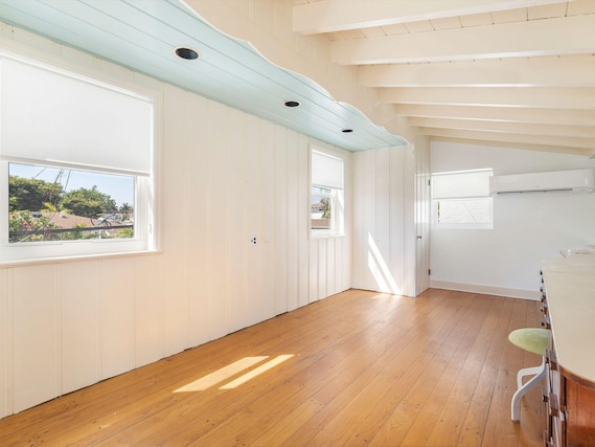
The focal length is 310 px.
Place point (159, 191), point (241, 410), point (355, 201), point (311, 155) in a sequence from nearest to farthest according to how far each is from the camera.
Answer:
point (241, 410), point (159, 191), point (311, 155), point (355, 201)

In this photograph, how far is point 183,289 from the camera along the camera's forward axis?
2.99m

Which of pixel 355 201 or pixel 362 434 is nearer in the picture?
pixel 362 434

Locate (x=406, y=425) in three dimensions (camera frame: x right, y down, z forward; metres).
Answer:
(0.67, 1.24, 1.91)

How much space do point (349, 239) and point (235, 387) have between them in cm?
363

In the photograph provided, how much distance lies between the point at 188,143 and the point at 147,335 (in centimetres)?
177

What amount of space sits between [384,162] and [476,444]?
4.20 meters

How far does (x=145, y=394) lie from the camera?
2.28 m

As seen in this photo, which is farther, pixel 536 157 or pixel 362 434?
pixel 536 157

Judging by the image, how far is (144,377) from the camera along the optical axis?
252 cm

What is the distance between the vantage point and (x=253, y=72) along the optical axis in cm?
255

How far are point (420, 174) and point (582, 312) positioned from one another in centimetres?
418

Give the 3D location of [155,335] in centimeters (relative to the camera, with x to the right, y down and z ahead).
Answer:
(-126, 99, 278)

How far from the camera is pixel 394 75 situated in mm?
2931

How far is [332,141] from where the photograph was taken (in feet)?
15.9

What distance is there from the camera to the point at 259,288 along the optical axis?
383 cm

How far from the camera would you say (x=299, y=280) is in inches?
175

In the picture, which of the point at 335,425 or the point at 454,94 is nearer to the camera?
the point at 335,425

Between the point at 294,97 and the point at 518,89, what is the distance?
7.00 feet

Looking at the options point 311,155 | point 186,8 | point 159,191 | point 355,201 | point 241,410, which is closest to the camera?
point 186,8

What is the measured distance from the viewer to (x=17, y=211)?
210 centimetres

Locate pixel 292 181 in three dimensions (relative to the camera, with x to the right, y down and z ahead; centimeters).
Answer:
(-7, -58, 429)

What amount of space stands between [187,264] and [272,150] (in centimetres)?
179
